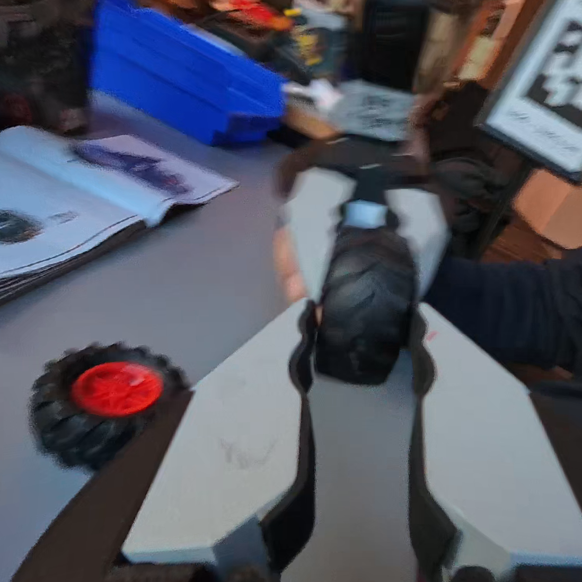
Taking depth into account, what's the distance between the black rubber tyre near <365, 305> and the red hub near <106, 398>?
~120 mm.
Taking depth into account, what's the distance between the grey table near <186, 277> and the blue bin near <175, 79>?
~392 mm.
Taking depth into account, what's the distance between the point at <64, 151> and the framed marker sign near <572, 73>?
~868 mm.
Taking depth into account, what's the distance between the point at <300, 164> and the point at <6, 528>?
~199 mm.
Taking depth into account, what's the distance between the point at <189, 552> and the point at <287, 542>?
~16 mm.
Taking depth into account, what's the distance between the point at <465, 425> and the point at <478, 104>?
~1822 mm.
